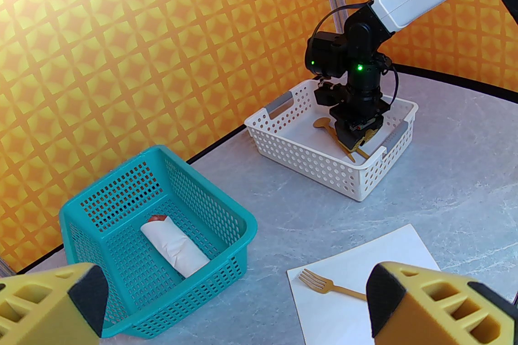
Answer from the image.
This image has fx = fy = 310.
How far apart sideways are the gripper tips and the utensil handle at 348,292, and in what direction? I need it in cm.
16.6 to the right
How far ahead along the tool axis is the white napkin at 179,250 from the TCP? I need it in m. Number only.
0.257
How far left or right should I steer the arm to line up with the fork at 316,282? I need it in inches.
5.2 to the right
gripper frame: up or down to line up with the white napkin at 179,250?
down
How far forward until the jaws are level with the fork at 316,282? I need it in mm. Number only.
160
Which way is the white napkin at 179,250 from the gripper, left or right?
left
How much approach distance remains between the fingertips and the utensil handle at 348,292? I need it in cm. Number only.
12.7
